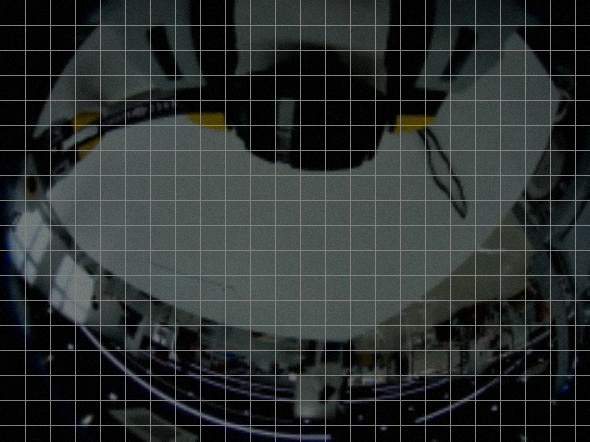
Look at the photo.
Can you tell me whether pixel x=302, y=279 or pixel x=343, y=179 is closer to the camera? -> pixel x=343, y=179
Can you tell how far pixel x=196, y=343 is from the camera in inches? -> 84.0
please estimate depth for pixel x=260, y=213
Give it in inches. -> 9.1
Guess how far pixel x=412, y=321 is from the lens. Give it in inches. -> 122.8
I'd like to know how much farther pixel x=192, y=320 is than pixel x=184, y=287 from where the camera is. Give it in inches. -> 69.1
